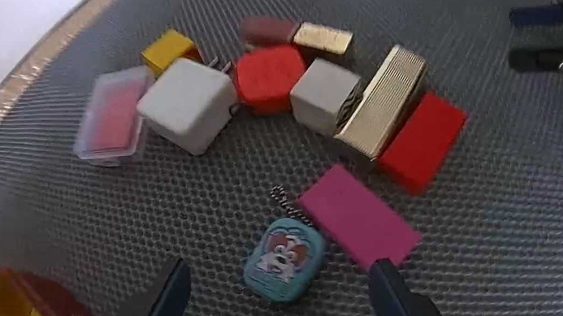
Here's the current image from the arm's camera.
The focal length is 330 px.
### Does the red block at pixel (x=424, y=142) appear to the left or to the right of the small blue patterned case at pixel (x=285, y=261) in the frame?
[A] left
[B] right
[B] right

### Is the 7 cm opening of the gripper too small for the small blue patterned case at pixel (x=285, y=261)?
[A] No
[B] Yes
[A] No

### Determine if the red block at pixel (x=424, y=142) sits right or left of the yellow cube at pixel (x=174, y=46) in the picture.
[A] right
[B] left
[A] right

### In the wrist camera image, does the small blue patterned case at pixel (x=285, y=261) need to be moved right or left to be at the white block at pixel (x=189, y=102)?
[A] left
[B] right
[A] left

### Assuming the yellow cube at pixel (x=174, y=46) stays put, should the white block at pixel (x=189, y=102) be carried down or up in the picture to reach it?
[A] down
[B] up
[B] up

